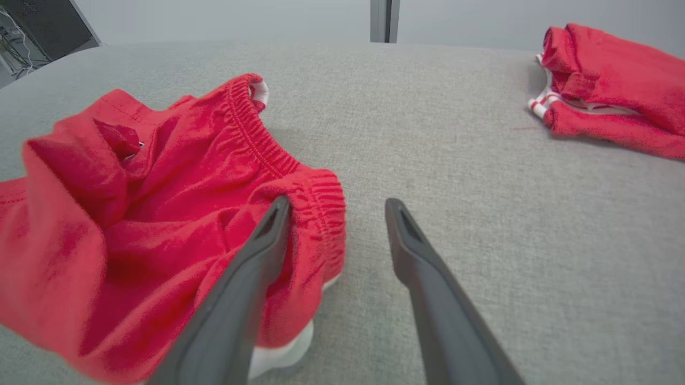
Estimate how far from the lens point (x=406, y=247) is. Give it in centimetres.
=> The camera is 8.1 centimetres from point (x=406, y=247).
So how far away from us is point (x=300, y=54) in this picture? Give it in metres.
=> It's about 0.337 metres away.
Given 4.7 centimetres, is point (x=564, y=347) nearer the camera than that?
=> nope
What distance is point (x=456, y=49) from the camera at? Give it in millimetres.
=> The depth is 329 millimetres.
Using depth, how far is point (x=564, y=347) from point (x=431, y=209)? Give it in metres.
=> roughly 0.090 metres
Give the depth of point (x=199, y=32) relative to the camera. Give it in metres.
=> It's about 0.740 metres away.
